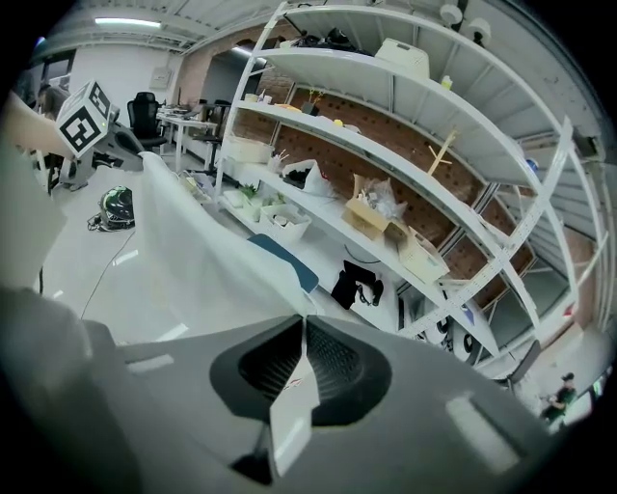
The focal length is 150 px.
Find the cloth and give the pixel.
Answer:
(192, 252)

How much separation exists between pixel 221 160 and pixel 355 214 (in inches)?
44.89

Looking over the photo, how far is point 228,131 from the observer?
0.872m

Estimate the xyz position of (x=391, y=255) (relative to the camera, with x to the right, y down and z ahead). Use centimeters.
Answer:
(46.5, 5.9, 73.0)

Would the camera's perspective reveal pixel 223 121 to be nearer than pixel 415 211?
No

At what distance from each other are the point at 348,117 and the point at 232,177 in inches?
65.04

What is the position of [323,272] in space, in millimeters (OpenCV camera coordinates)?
(120, 205, 1045)

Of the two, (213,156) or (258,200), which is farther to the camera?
(213,156)

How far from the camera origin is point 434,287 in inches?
27.03

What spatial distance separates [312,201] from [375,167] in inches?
28.30

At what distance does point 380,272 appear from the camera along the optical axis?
1.334 metres

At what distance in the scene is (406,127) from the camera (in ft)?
2.704

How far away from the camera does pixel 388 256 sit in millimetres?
704

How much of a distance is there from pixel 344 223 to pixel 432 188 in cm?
45.7

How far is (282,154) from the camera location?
4.670ft

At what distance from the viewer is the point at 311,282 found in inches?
24.29

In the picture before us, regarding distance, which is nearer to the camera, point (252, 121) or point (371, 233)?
point (371, 233)

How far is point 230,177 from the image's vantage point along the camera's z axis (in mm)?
1846
